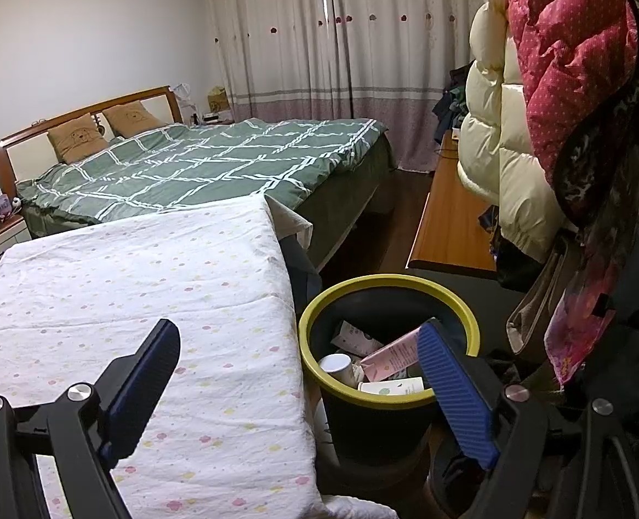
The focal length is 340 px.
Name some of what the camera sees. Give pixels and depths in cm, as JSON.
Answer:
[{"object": "yellow-rimmed black bin", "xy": [457, 310], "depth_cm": 43.5}]

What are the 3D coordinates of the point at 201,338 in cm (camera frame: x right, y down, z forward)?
(-12.9, 8.9, 34.9)

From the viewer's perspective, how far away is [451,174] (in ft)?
4.064

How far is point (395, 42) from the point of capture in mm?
2456

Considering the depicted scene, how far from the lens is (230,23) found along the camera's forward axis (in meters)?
2.840

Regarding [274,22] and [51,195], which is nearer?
[51,195]

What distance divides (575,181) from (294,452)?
361 millimetres

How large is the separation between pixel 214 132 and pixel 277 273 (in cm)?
229.2

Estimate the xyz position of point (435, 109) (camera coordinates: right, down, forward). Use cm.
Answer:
(86.0, -106.4, 216.3)

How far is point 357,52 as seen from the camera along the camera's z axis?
2.622m

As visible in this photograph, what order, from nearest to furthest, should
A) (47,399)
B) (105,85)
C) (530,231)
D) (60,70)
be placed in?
(47,399), (530,231), (60,70), (105,85)

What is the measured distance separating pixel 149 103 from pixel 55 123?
0.994m

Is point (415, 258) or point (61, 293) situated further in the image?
point (415, 258)

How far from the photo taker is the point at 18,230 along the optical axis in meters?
1.490

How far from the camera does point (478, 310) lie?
0.743 metres

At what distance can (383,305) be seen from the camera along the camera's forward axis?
0.512 m

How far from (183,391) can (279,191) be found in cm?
92.9

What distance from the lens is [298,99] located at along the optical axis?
305.3cm
